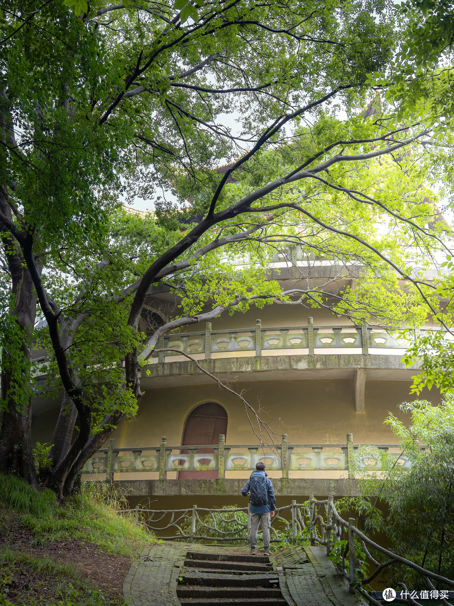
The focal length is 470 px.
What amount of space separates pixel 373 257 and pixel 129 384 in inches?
230

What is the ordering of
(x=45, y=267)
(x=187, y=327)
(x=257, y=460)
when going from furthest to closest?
(x=187, y=327), (x=257, y=460), (x=45, y=267)

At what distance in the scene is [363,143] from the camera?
822cm

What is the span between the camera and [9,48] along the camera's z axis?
5.08 metres

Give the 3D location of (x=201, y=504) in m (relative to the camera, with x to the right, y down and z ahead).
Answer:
(-0.67, 5.38, 12.67)

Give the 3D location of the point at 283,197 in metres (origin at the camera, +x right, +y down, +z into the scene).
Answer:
(1.38, -2.60, 11.66)

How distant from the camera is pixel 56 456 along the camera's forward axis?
9109 mm

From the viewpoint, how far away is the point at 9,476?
786 centimetres

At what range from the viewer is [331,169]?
335 inches

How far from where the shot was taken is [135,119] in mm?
6996

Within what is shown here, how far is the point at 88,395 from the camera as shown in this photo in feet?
24.9

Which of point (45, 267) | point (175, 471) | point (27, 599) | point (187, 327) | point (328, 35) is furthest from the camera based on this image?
point (187, 327)

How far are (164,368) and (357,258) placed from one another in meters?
6.59

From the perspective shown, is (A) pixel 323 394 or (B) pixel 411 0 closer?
(B) pixel 411 0

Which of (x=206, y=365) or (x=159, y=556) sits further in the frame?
(x=206, y=365)

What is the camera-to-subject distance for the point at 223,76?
9516 millimetres

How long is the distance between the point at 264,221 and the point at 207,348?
16.3 feet

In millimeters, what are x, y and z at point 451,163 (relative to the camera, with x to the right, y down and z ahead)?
(3832, -2381, 8094)

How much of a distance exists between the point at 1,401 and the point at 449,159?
25.5 feet

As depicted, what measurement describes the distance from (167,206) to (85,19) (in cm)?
424

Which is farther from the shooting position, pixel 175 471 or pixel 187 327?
pixel 187 327

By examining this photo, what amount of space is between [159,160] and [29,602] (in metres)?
8.55

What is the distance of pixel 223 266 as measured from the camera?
487 inches
